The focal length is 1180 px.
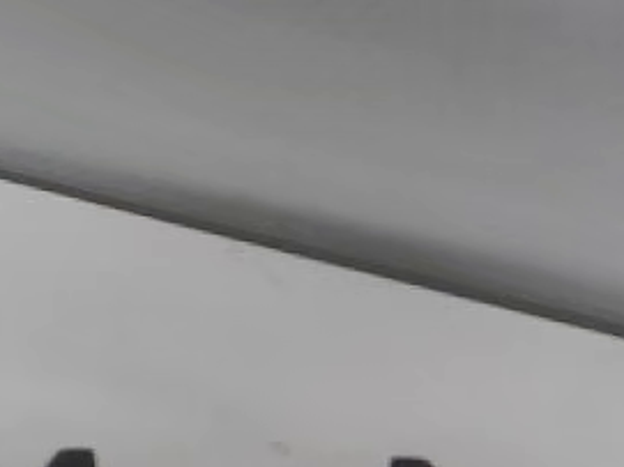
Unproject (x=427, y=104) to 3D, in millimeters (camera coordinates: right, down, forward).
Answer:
(30, -34, 315)

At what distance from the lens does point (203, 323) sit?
0.30 m

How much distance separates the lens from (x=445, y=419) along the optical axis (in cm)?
29.0

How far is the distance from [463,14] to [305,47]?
0.04 meters

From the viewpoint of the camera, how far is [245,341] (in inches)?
11.82

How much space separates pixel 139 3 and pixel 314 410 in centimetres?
11.4

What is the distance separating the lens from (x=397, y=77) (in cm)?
30.7

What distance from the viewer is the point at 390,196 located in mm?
356

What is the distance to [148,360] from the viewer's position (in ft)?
0.96

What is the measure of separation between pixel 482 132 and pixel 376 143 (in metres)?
0.03

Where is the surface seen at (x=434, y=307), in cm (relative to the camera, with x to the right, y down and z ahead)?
(3.2, 2.0, 31.4)

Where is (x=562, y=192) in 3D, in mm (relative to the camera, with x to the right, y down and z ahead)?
(70, -12, 334)

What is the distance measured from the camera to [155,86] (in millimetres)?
336

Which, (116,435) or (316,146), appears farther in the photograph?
(316,146)

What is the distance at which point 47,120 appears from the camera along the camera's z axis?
1.196 feet

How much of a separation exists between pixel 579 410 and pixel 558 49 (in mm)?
89

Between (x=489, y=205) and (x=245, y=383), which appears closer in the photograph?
(x=245, y=383)

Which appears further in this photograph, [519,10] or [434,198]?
[434,198]

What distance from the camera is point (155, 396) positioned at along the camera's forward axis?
285mm

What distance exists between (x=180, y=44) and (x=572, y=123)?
105mm

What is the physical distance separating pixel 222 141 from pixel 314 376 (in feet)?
0.29
